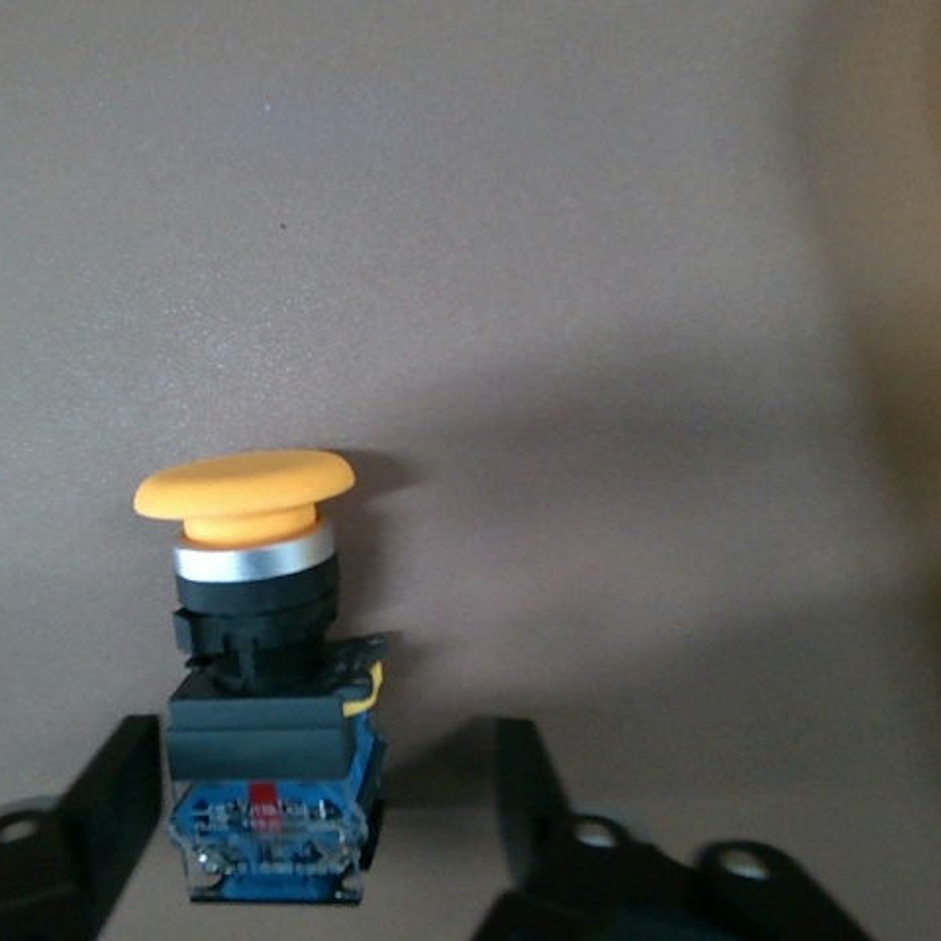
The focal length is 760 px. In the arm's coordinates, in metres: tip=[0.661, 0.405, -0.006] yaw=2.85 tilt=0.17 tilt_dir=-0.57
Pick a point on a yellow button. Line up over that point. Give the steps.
Yellow button: pixel (255, 498)
Spot straight below the gripper: (335, 749)
Offset right in the image ≈ -0.004 m
Offset up in the image ≈ 0.058 m
Image right, in the arm's axes = (cos(yaw), sin(yaw)) = (cos(2.85), sin(2.85)) = (-0.958, 0.287)
Image up, in the arm's axes = (-sin(yaw), cos(yaw)) = (-0.287, -0.958)
Move = offset right × image right + offset up × image up = -0.004 × (-0.958, 0.287) + 0.058 × (-0.287, -0.958) = (-0.013, -0.057) m
Goal = tip + move = (0.661, 0.405) + (-0.013, -0.057) = (0.648, 0.348) m
Distance to move = √((-0.013)² + (-0.057)²) = 0.058 m
Lined up already (within 0.02 m)? 0.058 ≥ 0.02, so no
